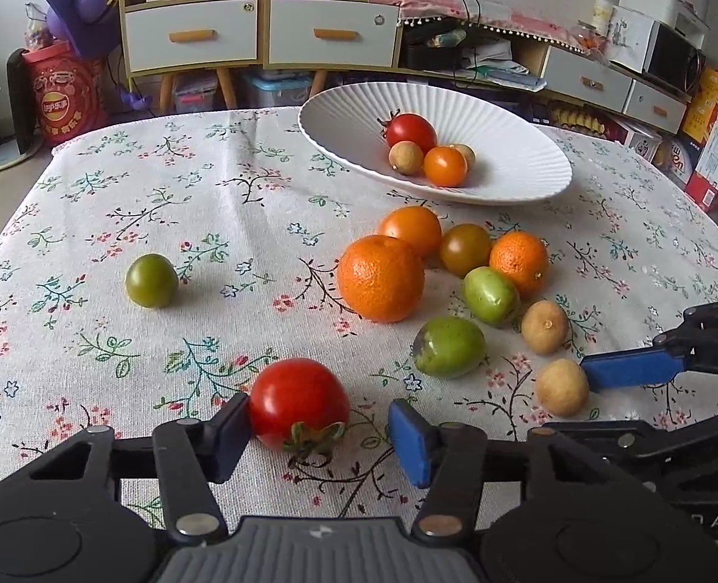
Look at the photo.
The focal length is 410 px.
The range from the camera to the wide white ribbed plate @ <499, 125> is 13.6 inches.
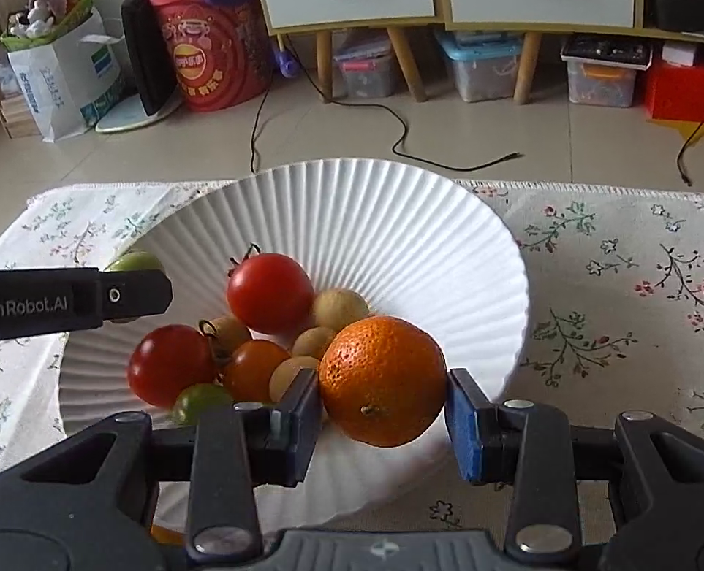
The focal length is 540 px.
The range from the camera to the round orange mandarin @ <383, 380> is 5.1 inches.
